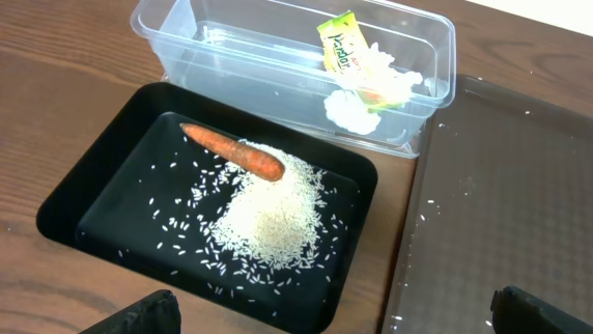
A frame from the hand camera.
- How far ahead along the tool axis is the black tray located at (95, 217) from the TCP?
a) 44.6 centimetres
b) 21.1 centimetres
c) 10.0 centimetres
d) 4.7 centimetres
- b
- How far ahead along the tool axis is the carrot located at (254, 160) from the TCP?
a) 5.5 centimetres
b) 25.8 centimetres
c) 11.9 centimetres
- b
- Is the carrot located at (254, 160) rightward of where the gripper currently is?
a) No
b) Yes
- a
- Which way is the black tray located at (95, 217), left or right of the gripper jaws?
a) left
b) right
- a
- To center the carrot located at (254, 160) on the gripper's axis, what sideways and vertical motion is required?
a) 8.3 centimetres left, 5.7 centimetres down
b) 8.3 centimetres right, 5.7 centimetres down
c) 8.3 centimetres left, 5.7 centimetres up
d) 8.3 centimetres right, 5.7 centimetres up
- a
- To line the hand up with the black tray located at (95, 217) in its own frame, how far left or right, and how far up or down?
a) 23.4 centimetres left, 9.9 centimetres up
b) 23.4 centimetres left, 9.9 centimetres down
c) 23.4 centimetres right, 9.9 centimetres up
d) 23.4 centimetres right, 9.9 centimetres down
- b
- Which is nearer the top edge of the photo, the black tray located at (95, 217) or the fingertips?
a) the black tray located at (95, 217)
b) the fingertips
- a
